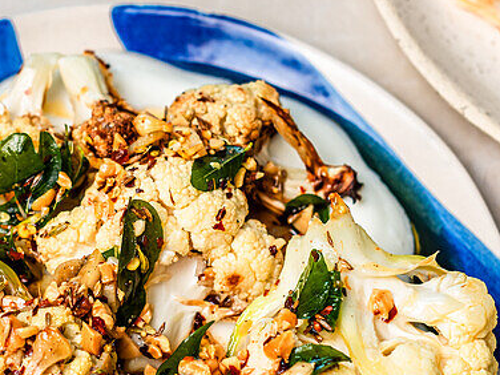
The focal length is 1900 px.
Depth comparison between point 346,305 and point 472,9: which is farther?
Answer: That would be point 472,9.
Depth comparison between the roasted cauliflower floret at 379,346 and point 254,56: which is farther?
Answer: That would be point 254,56.
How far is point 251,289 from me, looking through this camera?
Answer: Its depth is about 58.9 centimetres.
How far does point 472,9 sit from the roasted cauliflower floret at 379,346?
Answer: Roughly 16.7 centimetres.
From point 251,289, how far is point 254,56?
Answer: About 11.3 centimetres, straight-line.
